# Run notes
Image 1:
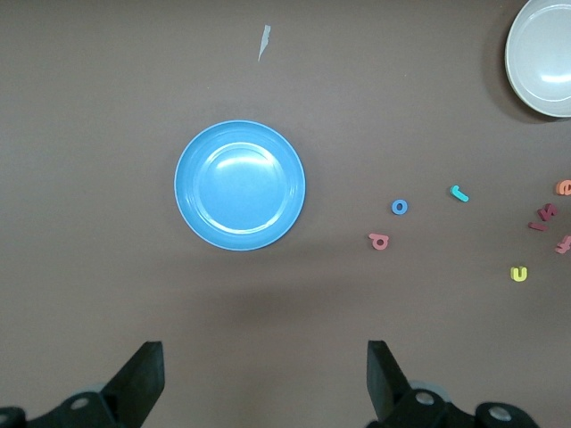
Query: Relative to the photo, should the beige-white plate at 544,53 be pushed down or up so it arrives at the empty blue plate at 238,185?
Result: down
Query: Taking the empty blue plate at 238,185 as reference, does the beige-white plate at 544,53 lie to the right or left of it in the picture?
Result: right
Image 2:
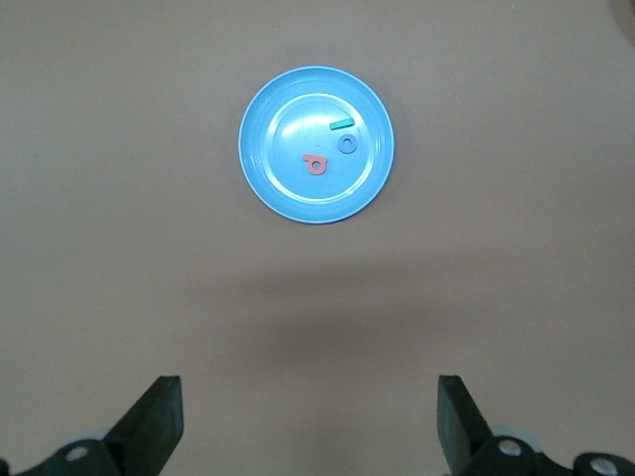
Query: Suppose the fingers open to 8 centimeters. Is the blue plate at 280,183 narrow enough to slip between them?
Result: no
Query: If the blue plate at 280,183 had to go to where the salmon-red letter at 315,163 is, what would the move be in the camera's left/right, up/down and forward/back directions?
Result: 4.7 centimeters to the right / 2.6 centimeters up / 0.2 centimeters back
